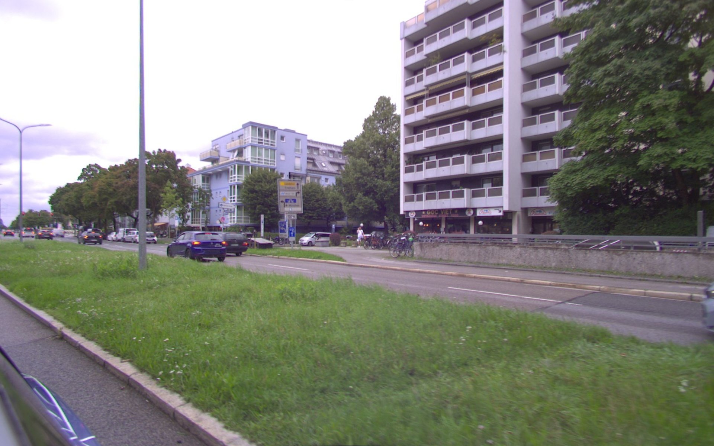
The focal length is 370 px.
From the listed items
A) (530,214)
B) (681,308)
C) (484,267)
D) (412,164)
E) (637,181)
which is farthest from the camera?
(412,164)

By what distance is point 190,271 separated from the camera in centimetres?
1122

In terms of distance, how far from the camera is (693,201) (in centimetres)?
1705

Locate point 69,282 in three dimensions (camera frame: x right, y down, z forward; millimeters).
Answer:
(-6602, 1387, 8699)

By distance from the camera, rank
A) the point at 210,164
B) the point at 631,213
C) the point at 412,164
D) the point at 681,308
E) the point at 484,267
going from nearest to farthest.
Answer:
the point at 681,308, the point at 484,267, the point at 631,213, the point at 412,164, the point at 210,164

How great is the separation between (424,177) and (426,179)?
33 centimetres

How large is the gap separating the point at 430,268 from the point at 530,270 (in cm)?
361

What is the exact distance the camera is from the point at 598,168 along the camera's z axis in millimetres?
17454

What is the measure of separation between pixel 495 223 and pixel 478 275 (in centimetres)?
2015

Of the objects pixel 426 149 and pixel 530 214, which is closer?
pixel 530 214

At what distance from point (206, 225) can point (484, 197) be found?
134 feet

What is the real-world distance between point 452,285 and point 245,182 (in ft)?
148

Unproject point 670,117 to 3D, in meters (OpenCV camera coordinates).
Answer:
(12.52, -3.99, 14.57)

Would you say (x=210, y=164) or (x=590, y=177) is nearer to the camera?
(x=590, y=177)

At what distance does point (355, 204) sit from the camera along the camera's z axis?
1723 inches

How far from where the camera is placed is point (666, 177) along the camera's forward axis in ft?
67.9

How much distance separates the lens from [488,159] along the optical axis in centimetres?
3015

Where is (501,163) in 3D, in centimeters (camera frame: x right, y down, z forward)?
(1185, -446, 2927)

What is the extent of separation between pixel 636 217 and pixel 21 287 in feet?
75.6

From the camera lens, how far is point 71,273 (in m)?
11.1

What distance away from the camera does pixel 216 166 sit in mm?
57939

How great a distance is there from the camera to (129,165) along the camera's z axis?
52304mm

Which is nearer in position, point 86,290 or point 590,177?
point 86,290
